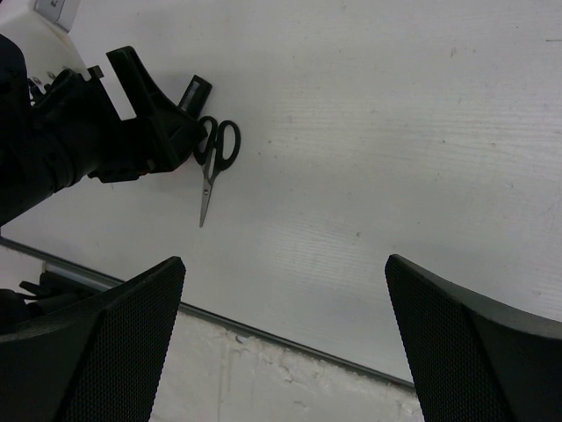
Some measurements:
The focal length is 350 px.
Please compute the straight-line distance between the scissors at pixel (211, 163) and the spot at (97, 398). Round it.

12 in

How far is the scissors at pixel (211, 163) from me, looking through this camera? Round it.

14 in

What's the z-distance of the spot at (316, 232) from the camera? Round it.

12 in

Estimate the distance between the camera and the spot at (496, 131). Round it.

10 in

